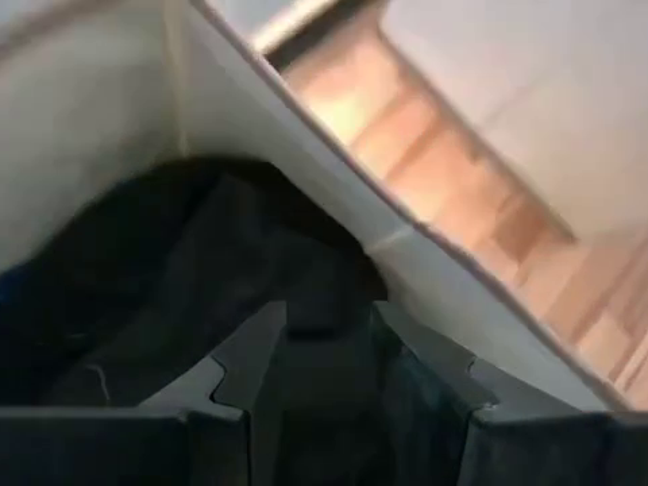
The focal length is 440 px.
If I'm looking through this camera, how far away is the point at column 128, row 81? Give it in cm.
19.0 cm
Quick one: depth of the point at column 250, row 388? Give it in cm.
6.3 cm
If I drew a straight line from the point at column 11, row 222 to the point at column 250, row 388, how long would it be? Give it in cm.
19.7 cm
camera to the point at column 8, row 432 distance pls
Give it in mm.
32 mm
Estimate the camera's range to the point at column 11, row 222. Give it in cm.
19.8 cm
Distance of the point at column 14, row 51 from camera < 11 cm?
No
